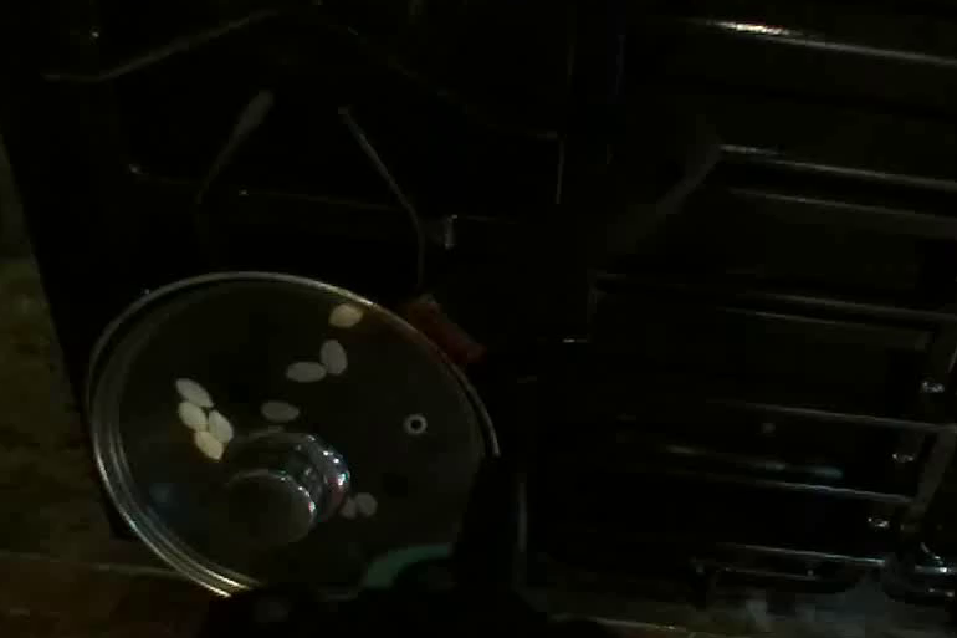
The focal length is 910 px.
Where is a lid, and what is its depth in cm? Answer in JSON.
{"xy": [351, 423], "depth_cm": 46.7}
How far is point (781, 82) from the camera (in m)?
0.40
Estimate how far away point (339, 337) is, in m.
0.45
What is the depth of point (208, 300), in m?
0.42
